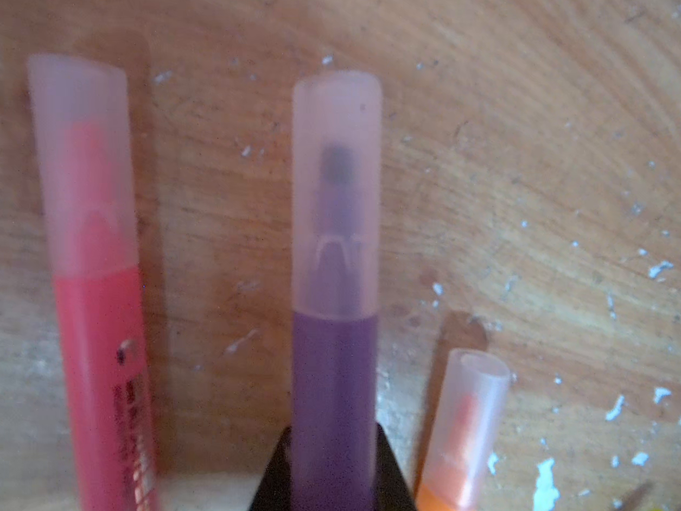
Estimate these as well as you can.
The picture puts the spot at (519, 81) at a depth of 0.091 m.
The picture puts the spot at (573, 341) at a depth of 0.113 m.
The picture puts the spot at (75, 309) at a depth of 0.068 m.
The picture puts the spot at (609, 237) at a depth of 0.108 m.
The picture puts the spot at (476, 351) at a depth of 0.105 m.
The picture puts the spot at (289, 447) at a depth of 0.086 m.
In camera coordinates, the spot at (637, 227) has a depth of 0.110 m.
The distance from the spot at (519, 81) to the spot at (637, 227) is 0.056 m.
